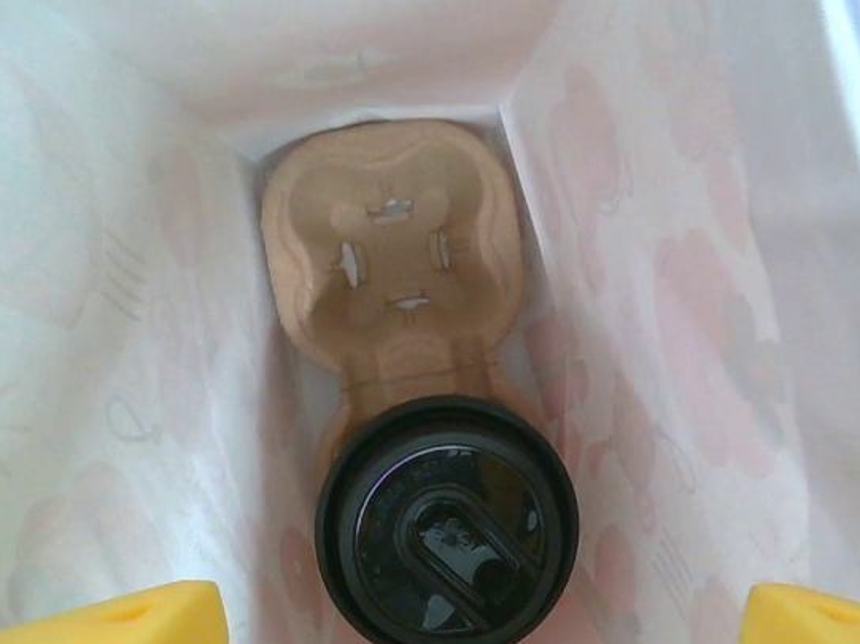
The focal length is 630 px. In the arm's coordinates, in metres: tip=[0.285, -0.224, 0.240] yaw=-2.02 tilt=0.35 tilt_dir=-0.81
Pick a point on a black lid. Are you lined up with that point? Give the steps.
Black lid: at (447, 514)
Where the gripper would land: (442, 452)
Gap right in the picture ≈ 0.002 m
Gap up in the picture ≈ -0.019 m
Picture right, in the arm's axes = (cos(yaw), sin(yaw)) = (cos(-2.02), sin(-2.02)) = (-0.434, -0.901)
Picture up, in the arm's axes = (-sin(yaw), cos(yaw)) = (0.901, -0.434)
Move = gap right × picture right + gap up × picture up = 0.002 × (-0.434, -0.901) + (-0.019) × (0.901, -0.434) = (-0.018, 0.006) m
Goal = tip + move = (0.285, -0.224) + (-0.018, 0.006) = (0.267, -0.218) m
Distance to move = √((-0.018)² + 0.006²) = 0.019 m
Lined up (within 0.02 m)? 0.019 < 0.02, so yes
